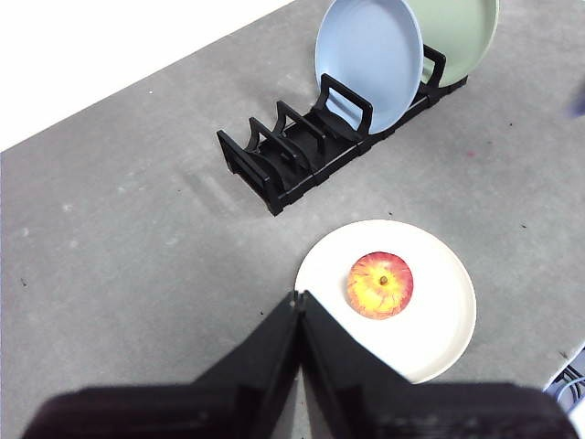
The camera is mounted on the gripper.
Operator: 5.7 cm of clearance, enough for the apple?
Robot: No.
